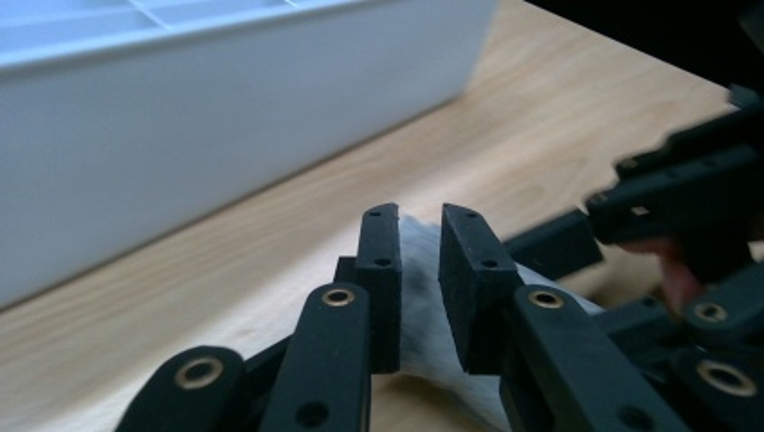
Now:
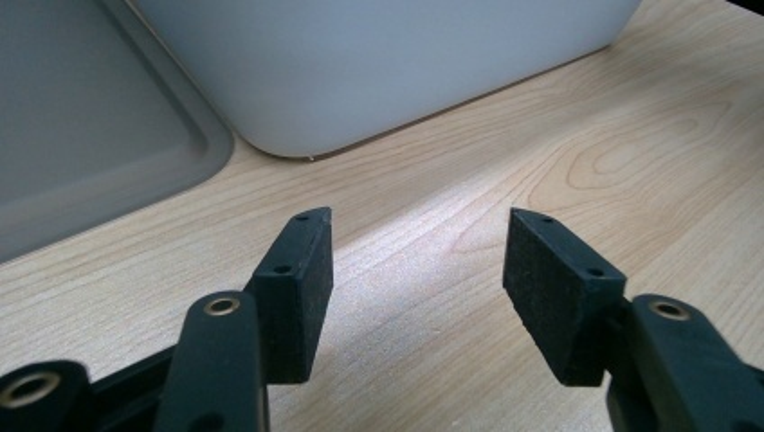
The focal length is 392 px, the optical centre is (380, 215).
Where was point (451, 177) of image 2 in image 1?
[182, 319]
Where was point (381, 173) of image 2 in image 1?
[75, 328]
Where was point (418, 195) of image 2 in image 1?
[119, 358]
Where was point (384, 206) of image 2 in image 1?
[53, 388]
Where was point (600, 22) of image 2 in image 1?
[429, 80]
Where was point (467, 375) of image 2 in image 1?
out of view
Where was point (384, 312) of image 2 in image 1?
out of view
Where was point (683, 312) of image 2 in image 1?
on the gripper
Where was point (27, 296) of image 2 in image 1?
out of view
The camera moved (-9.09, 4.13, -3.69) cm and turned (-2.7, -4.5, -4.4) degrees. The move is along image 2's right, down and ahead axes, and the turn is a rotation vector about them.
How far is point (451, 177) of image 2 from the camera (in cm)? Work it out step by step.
Match in image 1: (182, 319)
Lens distortion: small
With the camera's turn undone = (182, 319) rotated by (2.7, 4.5, 4.4) degrees = (215, 283)
Disparity in x = 215 - 451 = -236 px
Pixels from centre = 215 - 380 = -165 px
Depth = (focal length × move right - pixels from centre × move ahead) / disparity = (392 × (-9.09) - (-165) × (-3.69)) / (-236) = (-3563.28 - 608.85) / (-236) = -4172.13 / (-236) = 17.7 cm
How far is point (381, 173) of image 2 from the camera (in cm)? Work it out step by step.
Match in image 1: (75, 328)
Lens distortion: small
With the camera's turn undone = (75, 328) rotated by (2.7, 4.5, 4.4) degrees = (118, 282)
Disparity in x = 118 - 381 = -263 px
Pixels from centre = 118 - 380 = -262 px
Depth = (focal length × move right - pixels from centre × move ahead) / disparity = (392 × (-9.09) - (-262) × (-3.69)) / (-263) = (-3563.28 - 966.78) / (-263) = -4530.06 / (-263) = 17.2 cm
